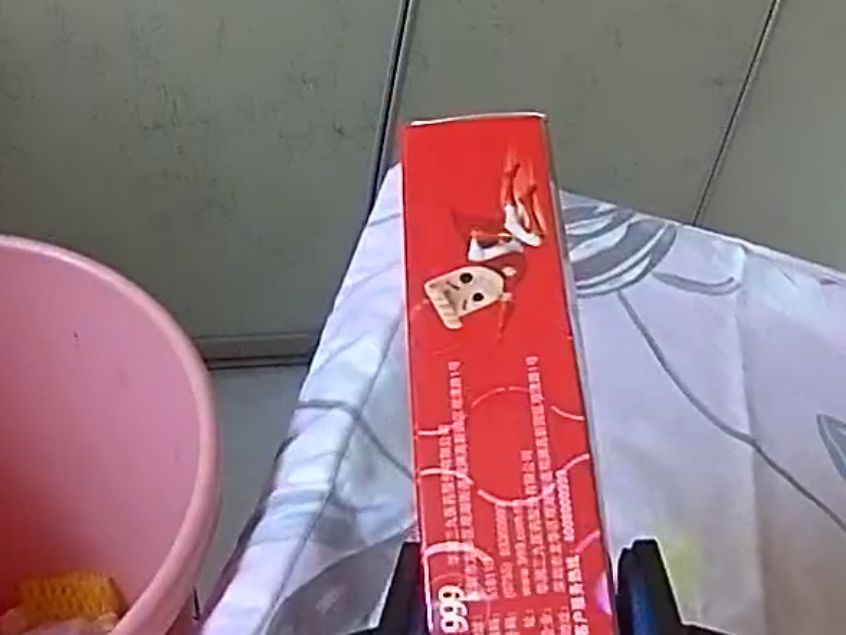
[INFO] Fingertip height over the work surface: 101 millimeters.
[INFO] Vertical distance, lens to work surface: 206 millimeters.
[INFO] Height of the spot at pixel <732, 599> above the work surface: 0 millimeters.
